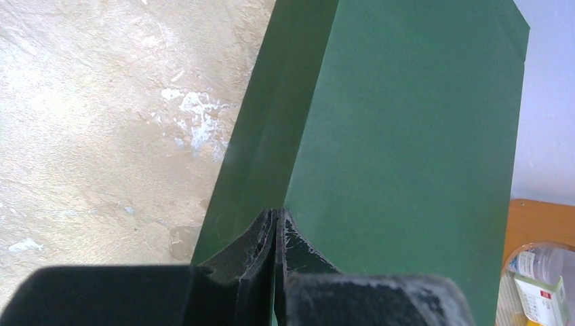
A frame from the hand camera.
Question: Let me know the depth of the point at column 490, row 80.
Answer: about 25.3 centimetres

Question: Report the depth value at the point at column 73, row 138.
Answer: about 16.5 centimetres

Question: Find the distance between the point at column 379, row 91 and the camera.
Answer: about 18.2 centimetres

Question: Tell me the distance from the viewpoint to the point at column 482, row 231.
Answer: about 24.3 centimetres

